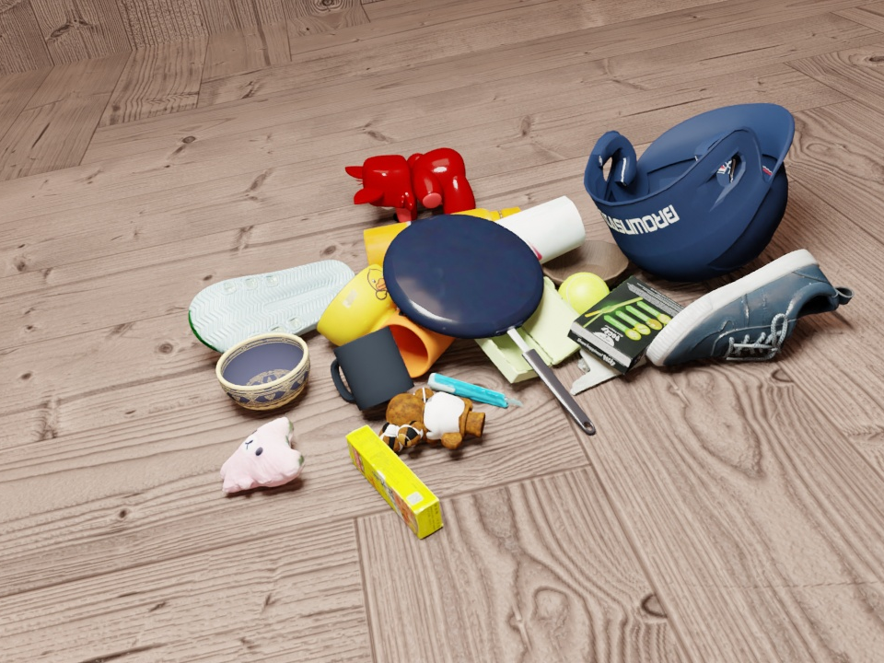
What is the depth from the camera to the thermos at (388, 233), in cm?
125.0
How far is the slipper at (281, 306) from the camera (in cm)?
114.1
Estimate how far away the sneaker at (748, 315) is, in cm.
96.4
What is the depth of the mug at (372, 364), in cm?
99.5
